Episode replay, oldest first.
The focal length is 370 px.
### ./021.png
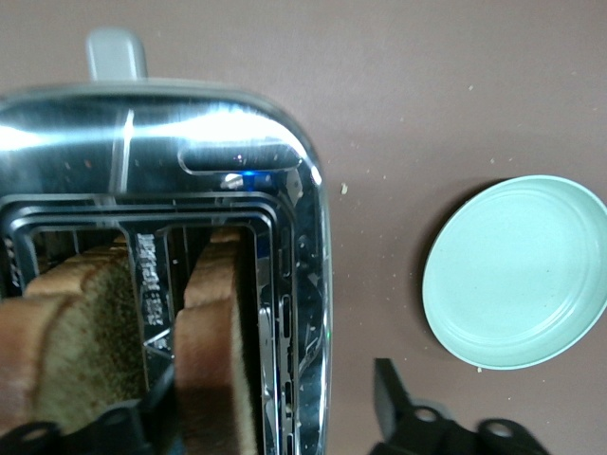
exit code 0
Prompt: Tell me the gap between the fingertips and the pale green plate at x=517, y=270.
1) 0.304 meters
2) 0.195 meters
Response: 1

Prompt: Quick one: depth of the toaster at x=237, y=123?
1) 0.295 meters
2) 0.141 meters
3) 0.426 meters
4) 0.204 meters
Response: 2

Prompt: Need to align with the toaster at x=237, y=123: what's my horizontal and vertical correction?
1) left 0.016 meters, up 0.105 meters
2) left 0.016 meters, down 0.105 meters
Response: 1

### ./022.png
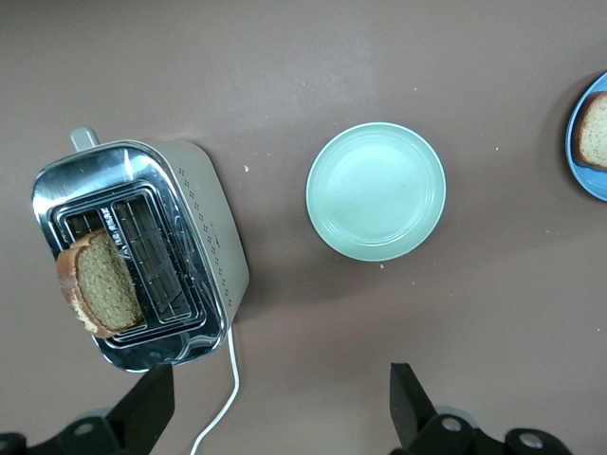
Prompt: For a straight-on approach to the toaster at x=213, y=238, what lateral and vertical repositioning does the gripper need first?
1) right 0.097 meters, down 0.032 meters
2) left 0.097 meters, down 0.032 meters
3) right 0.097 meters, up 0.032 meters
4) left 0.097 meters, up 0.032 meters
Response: 4

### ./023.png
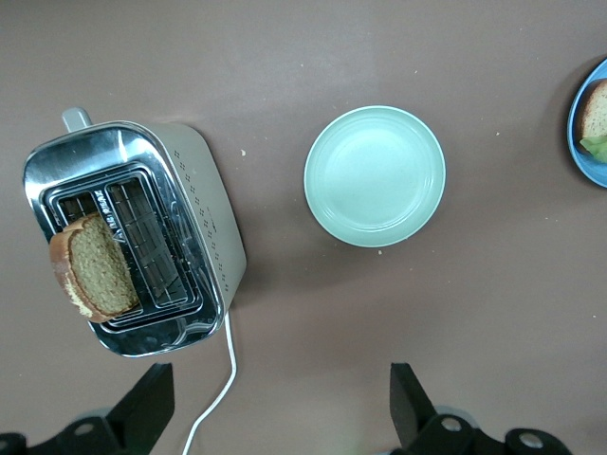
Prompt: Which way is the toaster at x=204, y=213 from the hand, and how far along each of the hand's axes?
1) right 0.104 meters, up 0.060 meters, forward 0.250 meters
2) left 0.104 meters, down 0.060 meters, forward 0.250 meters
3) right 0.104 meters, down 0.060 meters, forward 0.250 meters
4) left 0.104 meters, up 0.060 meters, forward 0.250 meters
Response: 4

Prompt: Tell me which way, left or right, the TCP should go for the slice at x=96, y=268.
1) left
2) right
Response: 1

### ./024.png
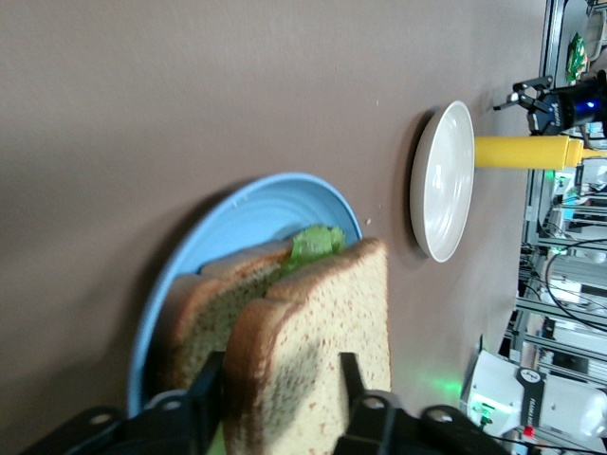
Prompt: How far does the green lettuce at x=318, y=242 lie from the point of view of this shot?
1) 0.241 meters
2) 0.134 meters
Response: 1

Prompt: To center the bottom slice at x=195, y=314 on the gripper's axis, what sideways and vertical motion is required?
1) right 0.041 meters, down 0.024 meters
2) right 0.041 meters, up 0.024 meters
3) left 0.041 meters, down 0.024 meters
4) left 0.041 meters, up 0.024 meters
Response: 4

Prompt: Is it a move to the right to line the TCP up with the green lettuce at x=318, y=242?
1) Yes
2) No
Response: 1

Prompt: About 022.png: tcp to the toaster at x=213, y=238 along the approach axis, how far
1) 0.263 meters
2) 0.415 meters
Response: 1

